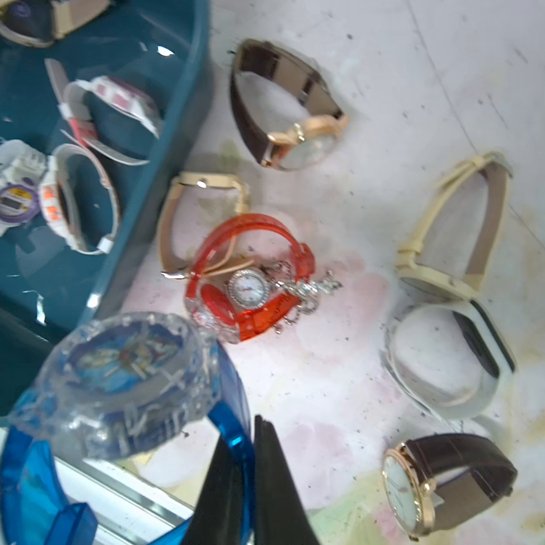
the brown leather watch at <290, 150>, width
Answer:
2.1 inches
